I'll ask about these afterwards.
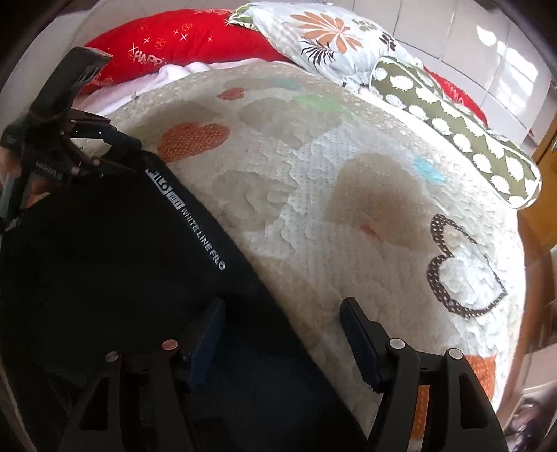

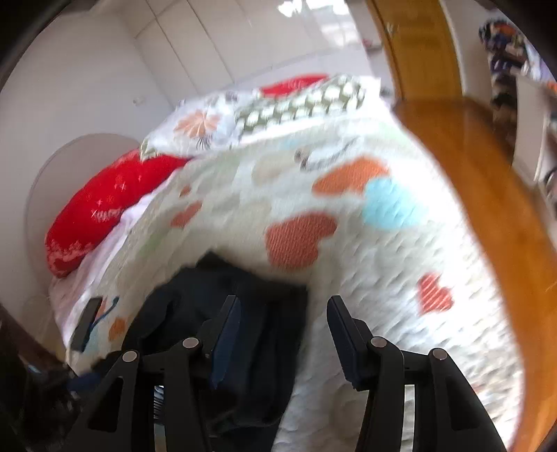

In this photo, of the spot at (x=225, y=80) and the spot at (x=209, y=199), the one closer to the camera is the spot at (x=209, y=199).
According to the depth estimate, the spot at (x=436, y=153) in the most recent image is 105.6 cm from the camera.
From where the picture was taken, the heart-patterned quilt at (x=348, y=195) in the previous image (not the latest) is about 17.4 cm away.
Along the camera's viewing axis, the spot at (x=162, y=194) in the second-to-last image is 15.3 cm out.
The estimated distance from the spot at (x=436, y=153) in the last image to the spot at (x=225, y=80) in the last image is 203.0 cm.
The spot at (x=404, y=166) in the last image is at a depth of 27.5 cm.
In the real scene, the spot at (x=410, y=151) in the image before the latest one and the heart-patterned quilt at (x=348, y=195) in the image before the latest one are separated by 15.1 cm, point to point.
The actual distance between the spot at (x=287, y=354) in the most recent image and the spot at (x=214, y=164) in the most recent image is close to 56.5 cm.
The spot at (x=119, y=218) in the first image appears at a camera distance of 14.3 cm.
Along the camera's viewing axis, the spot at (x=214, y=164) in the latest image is 57.9 cm out.
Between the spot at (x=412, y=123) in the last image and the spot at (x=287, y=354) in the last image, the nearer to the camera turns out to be the spot at (x=287, y=354) in the last image.
